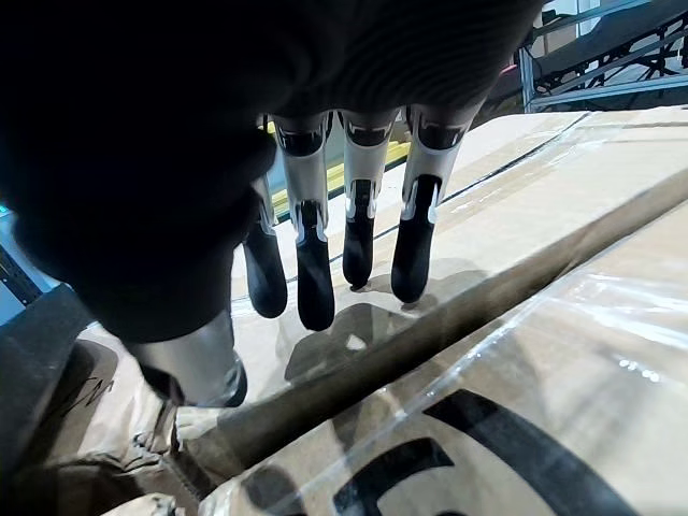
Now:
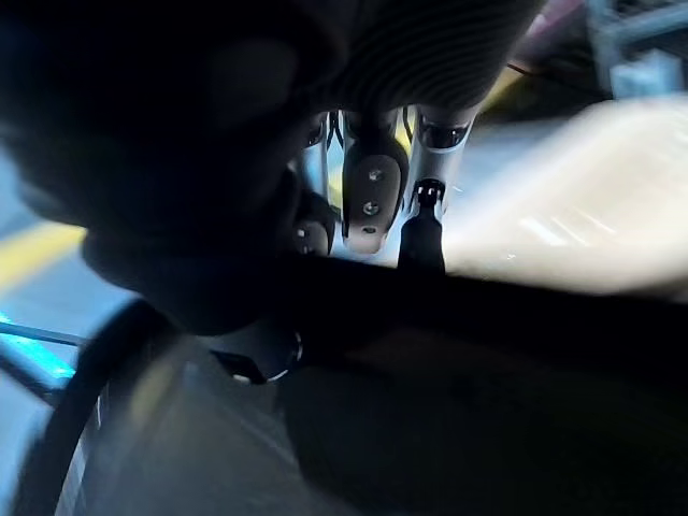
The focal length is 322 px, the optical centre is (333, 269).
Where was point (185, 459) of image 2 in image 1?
out of view
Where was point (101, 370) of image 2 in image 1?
out of view
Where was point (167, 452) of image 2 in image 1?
out of view
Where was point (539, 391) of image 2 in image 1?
out of view
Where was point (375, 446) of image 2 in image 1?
out of view
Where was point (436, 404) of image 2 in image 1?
out of view
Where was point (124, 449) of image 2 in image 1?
out of view
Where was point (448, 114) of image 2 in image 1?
on the gripper
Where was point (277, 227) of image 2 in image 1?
on the gripper
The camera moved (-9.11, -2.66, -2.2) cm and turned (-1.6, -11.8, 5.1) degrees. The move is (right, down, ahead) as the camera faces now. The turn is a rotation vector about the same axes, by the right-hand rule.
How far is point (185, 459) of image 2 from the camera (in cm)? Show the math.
Match in image 1: out of view, so can't triangulate
Depth by eye ≈ 9.5 cm
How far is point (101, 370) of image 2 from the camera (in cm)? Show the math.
Match in image 1: out of view, so can't triangulate
Depth by eye ≈ 12.3 cm
